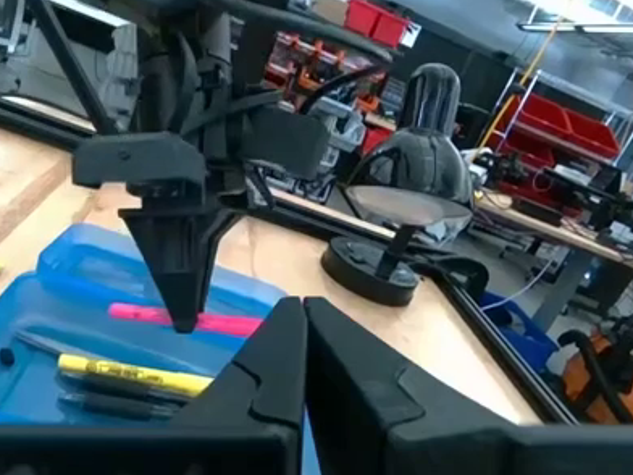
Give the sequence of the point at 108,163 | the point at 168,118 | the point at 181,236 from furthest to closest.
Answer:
the point at 181,236
the point at 168,118
the point at 108,163

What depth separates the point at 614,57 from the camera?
497.4 cm

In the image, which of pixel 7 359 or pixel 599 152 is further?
pixel 599 152

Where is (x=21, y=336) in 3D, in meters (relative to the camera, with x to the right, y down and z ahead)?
(-0.194, 0.066, 0.322)

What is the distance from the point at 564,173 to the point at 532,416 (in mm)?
3545

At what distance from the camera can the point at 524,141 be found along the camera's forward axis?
3.824 meters

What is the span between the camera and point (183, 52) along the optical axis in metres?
0.252

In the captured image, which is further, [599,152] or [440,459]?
[599,152]

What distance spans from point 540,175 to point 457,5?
1.896m

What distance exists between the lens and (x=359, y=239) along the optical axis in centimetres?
76.0

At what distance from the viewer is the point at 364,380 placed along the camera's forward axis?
0.070 m

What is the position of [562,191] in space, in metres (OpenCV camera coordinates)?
(1.629, -0.311, 3.725)

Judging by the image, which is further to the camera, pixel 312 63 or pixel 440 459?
pixel 312 63

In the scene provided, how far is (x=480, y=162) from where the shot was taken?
3026mm

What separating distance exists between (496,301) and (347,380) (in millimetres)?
3077

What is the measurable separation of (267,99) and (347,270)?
38.2 centimetres

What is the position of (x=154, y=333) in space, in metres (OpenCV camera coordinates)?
(-0.119, 0.070, 0.373)

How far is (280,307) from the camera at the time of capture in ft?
0.324

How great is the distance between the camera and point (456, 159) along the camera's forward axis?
535mm

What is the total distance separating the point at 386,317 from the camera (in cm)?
62.3

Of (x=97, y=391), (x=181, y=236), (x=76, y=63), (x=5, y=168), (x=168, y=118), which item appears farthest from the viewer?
(x=76, y=63)

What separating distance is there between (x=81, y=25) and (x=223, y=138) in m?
3.377

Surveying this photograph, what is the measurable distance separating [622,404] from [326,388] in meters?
2.797
